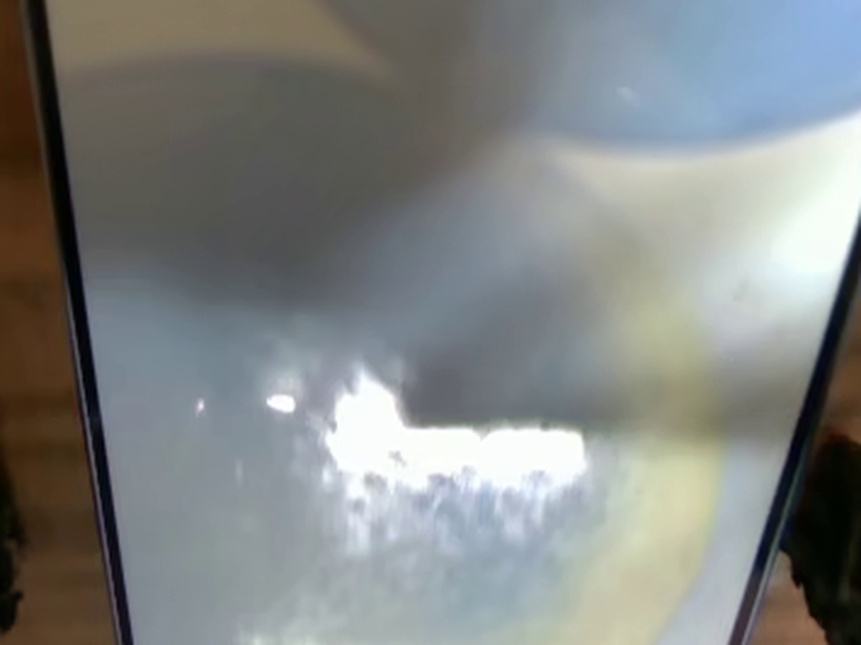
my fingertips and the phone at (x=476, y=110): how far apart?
5.2 centimeters
